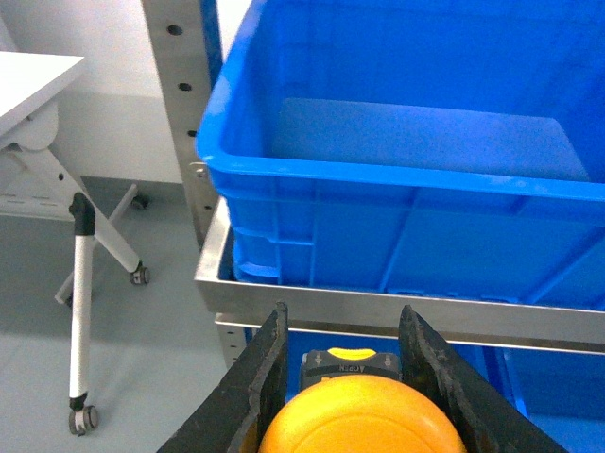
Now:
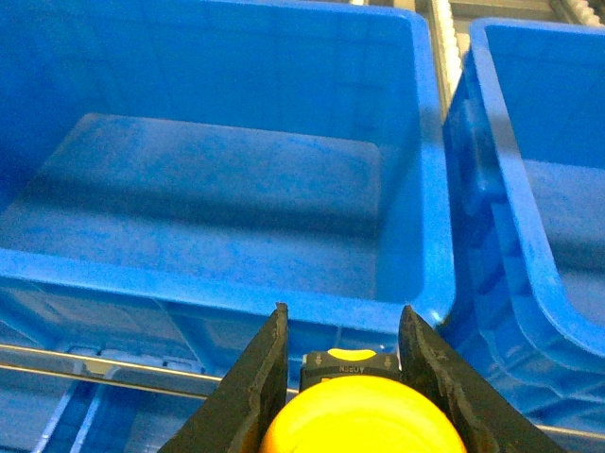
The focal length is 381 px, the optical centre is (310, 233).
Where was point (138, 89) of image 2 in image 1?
[345, 73]
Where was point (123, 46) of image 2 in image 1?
[351, 33]
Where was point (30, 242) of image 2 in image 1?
hidden
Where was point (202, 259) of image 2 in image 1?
hidden
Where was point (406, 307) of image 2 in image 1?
on the gripper
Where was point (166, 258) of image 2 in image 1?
hidden
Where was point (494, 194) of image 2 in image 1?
out of view
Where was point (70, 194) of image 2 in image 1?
hidden
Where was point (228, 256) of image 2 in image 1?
hidden
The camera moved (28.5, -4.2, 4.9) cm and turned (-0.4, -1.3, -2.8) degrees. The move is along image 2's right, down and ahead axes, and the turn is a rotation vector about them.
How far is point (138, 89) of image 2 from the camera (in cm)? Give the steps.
In image 1: (345, 73)
Lens distortion: small
Corrected for the turn = (345, 73) rotated by (0.4, 1.3, 2.8) degrees = (362, 72)
Disparity in x = 362 − 138 = 224 px
Pixels from centre = 362 − 310 = 52 px
Depth = (focal length × move right − pixels from centre × move ahead) ÷ disparity = (381 × 28.5 − 52 × 4.9) ÷ 224 = (10858.5 − 254.8) ÷ 224 = 10603.7 ÷ 224 = 47.3 cm
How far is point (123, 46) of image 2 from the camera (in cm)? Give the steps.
In image 1: (351, 33)
Lens distortion: small
Corrected for the turn = (351, 33) rotated by (0.4, 1.3, 2.8) degrees = (370, 31)
Disparity in x = 370 − 123 = 247 px
Pixels from centre = 370 − 310 = 60 px
Depth = (focal length × move right − pixels from centre × move ahead) ÷ disparity = (381 × 28.5 − 60 × 4.9) ÷ 247 = (10858.5 − 294) ÷ 247 = 10564.5 ÷ 247 = 42.8 cm
